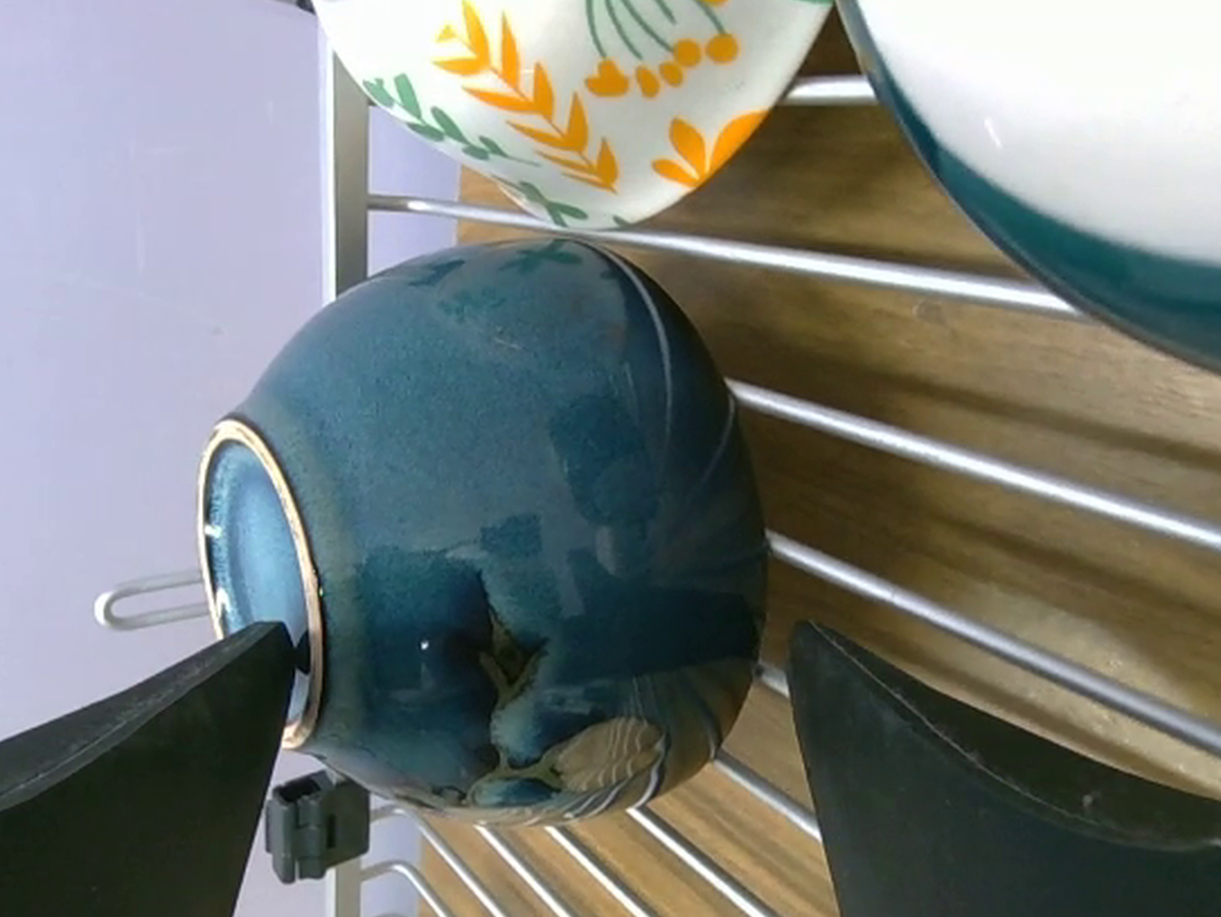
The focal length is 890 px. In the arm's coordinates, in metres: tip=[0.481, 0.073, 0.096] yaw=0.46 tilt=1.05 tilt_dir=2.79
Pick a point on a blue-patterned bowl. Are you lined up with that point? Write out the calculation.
Blue-patterned bowl: at (483, 485)
Where the gripper would land if lowered vertically: (538, 642)
Offset right in the picture ≈ 0.002 m
Offset up in the picture ≈ 0.028 m
Picture right, in the arm's axes = (cos(yaw), sin(yaw)) = (cos(0.46), sin(0.46)) = (0.896, 0.444)
Picture up, in the arm's axes = (-sin(yaw), cos(yaw)) = (-0.444, 0.896)
Move = offset right × picture right + offset up × picture up = 0.002 × (0.896, 0.444) + 0.028 × (-0.444, 0.896) = (-0.011, 0.026) m
Target = tip + move = (0.481, 0.073) + (-0.011, 0.026) = (0.470, 0.099) m
Length of the move = √((-0.011)² + 0.026²) = 0.028 m
Lined up (within 0.02 m)? 0.028 ≥ 0.02, so no
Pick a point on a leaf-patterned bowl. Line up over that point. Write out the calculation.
Leaf-patterned bowl: at (598, 98)
Where the gripper would land if lowered vertically: (538, 642)
Offset right in the picture ≈ 0.006 m
Offset up in the picture ≈ 0.086 m
Picture right, in the arm's axes = (cos(yaw), sin(yaw)) = (cos(0.46), sin(0.46)) = (0.896, 0.444)
Picture up, in the arm's axes = (-sin(yaw), cos(yaw)) = (-0.444, 0.896)
Move = offset right × picture right + offset up × picture up = 0.006 × (0.896, 0.444) + 0.086 × (-0.444, 0.896) = (-0.033, 0.080) m
Target = tip + move = (0.481, 0.073) + (-0.033, 0.080) = (0.448, 0.153) m
Length of the move = √((-0.033)² + 0.080²) = 0.087 m
Lined up to begin with (within 0.02 m)? 0.087 ≥ 0.02, so no
